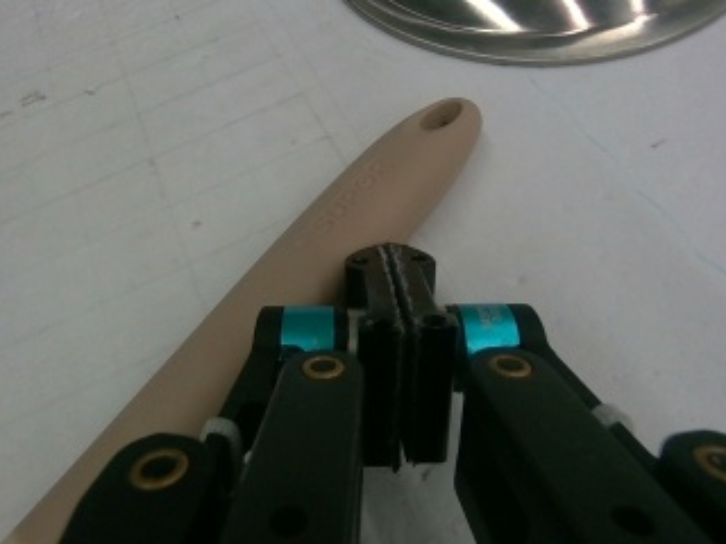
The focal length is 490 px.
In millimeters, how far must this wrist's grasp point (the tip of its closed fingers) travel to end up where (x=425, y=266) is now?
25

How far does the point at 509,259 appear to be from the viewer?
11.4 centimetres

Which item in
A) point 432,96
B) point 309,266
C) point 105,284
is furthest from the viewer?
point 432,96

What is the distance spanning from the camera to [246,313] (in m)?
0.092

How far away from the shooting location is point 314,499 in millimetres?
47

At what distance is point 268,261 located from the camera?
0.098 m

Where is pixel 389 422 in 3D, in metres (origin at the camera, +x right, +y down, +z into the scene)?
(0.004, 0.023, 0.075)

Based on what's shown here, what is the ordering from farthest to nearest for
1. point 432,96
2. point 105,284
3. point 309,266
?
point 432,96 > point 105,284 > point 309,266

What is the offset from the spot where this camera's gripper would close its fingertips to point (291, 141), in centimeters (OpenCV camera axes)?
(-2.2, -4.3, 2.3)

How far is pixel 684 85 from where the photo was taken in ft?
0.440

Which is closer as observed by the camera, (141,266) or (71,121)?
(141,266)

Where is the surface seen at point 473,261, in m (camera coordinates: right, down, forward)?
(0.025, -0.002, 0.115)

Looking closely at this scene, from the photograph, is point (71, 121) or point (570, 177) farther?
point (71, 121)

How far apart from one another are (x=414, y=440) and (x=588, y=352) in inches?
1.87

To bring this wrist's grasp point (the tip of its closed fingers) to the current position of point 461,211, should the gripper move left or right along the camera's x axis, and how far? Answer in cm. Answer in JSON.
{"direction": "right", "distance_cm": 2.2}

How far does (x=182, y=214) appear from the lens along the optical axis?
0.127 metres

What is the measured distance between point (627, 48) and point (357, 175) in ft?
0.298

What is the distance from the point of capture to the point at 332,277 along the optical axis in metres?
0.097

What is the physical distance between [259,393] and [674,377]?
0.266 ft

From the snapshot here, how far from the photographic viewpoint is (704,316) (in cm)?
10.4

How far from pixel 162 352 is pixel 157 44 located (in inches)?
4.22

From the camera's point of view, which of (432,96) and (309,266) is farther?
(432,96)

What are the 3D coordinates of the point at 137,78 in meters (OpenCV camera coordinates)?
(-0.072, -0.061, 0.151)

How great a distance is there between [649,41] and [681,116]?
2.5 centimetres

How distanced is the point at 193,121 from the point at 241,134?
16 mm

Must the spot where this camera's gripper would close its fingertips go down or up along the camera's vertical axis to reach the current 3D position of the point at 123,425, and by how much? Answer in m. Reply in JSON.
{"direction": "down", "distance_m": 0.020}

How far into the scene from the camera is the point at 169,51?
0.156 metres
